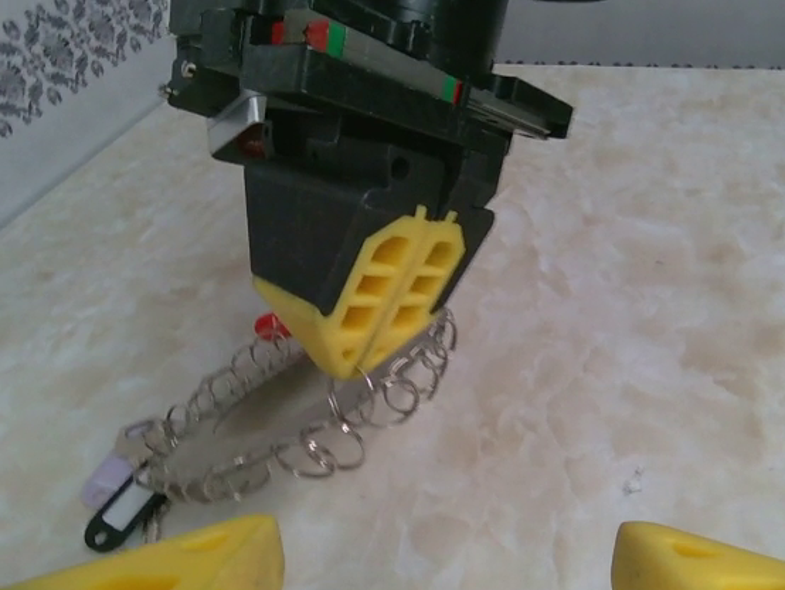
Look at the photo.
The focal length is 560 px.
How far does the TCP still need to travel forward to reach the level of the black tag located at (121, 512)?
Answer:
12.7 centimetres
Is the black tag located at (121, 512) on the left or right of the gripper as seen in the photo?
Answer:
left
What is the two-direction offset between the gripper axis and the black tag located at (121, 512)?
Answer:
15.2 centimetres left, 11.2 centimetres down
